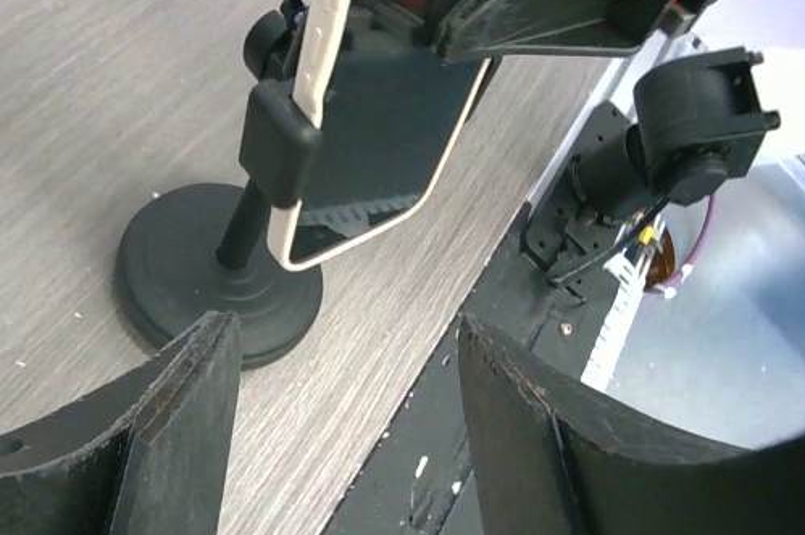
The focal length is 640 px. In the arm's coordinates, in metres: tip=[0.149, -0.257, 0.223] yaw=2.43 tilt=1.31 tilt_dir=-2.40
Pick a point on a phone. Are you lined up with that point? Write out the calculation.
Phone: at (378, 134)
Spot straight below the gripper: (175, 433)
Error right in the picture: about 0.019 m
Error up in the picture: about 0.071 m
Picture right, in the arm's axes = (cos(yaw), sin(yaw)) = (cos(2.43), sin(2.43)) = (-0.757, 0.653)
Picture up, in the arm's axes = (-sin(yaw), cos(yaw)) = (-0.653, -0.757)
Move = error right * picture right + error up * picture up = 0.019 * (-0.757, 0.653) + 0.071 * (-0.653, -0.757) = (-0.061, -0.041) m
New position = tip + move = (0.149, -0.257) + (-0.061, -0.041) = (0.088, -0.298) m
Length of the move = sqrt((-0.061)^2 + (-0.041)^2) = 0.073 m
Lined up (within 0.02 m)? 0.073 >= 0.02, so no
